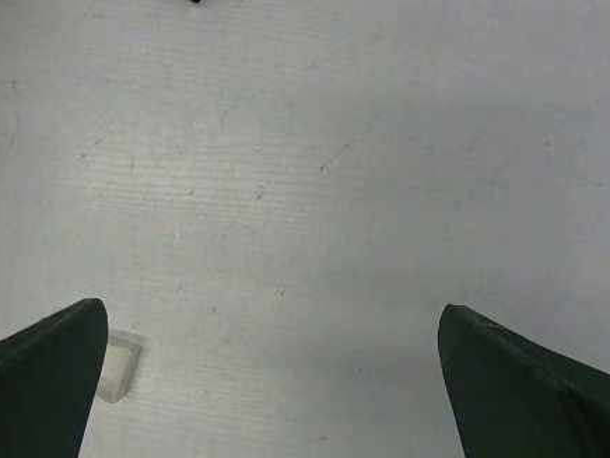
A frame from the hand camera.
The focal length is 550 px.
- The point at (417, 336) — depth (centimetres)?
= 29.2
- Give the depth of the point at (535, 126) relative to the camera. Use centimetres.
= 29.5
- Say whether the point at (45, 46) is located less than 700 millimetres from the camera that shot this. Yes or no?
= yes
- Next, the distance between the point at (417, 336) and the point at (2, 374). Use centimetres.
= 23.3
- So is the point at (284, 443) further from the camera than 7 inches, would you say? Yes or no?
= yes
